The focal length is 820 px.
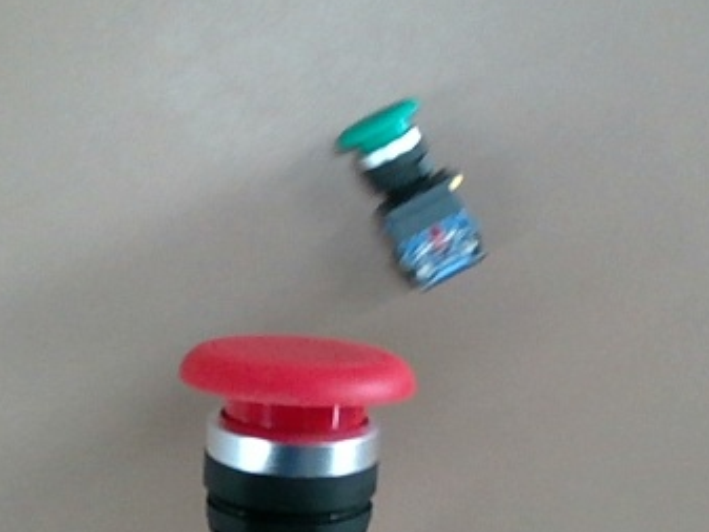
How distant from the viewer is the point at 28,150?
371mm

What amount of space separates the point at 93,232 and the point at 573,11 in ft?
0.793

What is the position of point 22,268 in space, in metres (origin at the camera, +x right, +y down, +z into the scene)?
(-0.155, 0.001, 0.378)

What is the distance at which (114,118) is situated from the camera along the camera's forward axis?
1.221 ft

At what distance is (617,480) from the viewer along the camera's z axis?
0.421m

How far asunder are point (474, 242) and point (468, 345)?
61 mm

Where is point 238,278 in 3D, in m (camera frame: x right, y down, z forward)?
(-0.055, 0.006, 0.388)

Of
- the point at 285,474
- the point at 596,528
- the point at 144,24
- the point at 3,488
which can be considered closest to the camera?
the point at 285,474

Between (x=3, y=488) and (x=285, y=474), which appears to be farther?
(x=3, y=488)

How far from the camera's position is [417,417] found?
40.6 cm

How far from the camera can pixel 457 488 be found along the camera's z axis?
414mm

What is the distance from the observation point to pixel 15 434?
389 millimetres

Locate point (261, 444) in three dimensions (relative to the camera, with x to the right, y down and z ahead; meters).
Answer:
(-0.015, 0.028, 0.127)

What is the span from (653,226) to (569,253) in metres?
0.043

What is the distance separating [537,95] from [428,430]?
6.67 inches

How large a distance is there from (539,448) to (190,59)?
25.4 cm

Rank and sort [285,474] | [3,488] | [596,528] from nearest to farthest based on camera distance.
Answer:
[285,474]
[3,488]
[596,528]

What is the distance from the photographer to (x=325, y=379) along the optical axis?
0.131 m

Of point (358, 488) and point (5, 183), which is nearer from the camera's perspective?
point (358, 488)

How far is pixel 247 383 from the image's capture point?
13.0 centimetres

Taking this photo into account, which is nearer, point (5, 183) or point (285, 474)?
point (285, 474)

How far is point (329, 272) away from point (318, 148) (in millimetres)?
58

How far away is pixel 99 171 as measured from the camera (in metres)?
0.375
